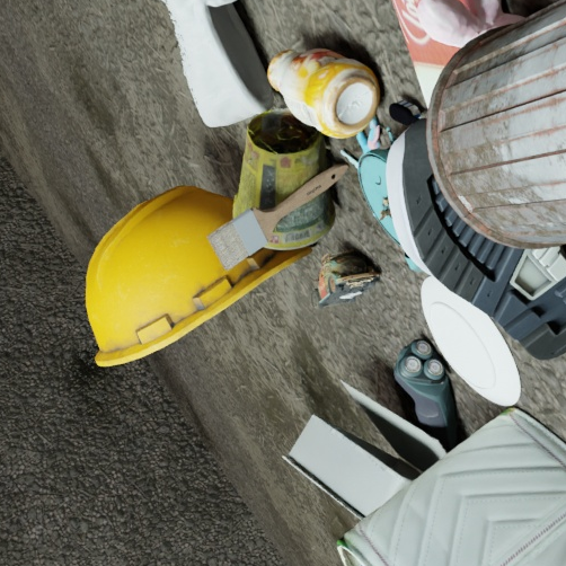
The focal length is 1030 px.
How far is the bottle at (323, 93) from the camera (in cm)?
82.6
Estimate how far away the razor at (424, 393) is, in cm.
102.6
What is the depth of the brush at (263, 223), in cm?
92.4
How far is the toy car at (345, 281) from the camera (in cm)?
104.5
